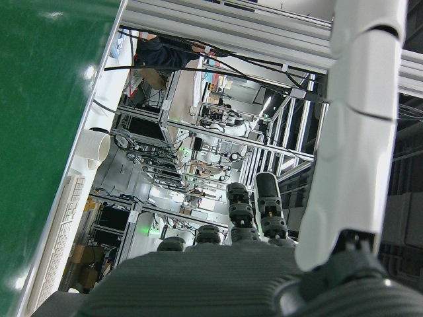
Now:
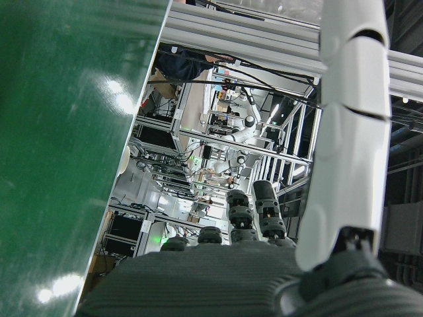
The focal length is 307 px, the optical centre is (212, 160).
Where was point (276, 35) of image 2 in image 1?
[245, 22]
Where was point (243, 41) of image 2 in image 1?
[212, 26]
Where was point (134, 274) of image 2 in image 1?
on the gripper
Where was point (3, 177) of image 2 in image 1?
out of view
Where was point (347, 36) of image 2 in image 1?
moved
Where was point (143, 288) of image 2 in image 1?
on the gripper
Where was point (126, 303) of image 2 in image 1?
on the gripper
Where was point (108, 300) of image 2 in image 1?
on the gripper
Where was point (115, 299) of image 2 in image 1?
on the gripper
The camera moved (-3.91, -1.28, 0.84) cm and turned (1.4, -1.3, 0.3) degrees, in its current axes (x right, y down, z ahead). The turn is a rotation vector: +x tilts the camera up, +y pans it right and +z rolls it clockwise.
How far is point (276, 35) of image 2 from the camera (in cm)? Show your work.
Match in image 1: (245, 22)
Lens distortion: small
Without the rotation = (245, 22) rotated by (-1.4, 1.3, -0.3) degrees = (251, 30)
Shift in x = 251 - 276 = -25 px
Pixels from centre = 251 - 212 = 39 px
Depth = (focal length × move right - pixels from centre × move ahead) / shift = (307 × (-3.91) - 39 × 0.84) / (-25) = (-1200.37 - 32.76) / (-25) = -1233.13 / (-25) = 49.3 cm
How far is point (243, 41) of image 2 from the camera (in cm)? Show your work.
Match in image 1: (212, 26)
Lens distortion: small
Without the rotation = (212, 26) rotated by (-1.4, 1.3, -0.3) degrees = (218, 35)
Shift in x = 218 - 243 = -25 px
Pixels from centre = 218 - 212 = 6 px
Depth = (focal length × move right - pixels from centre × move ahead) / shift = (307 × (-3.91) - 6 × 0.84) / (-25) = (-1200.37 - 5.04) / (-25) = -1205.41 / (-25) = 48.2 cm
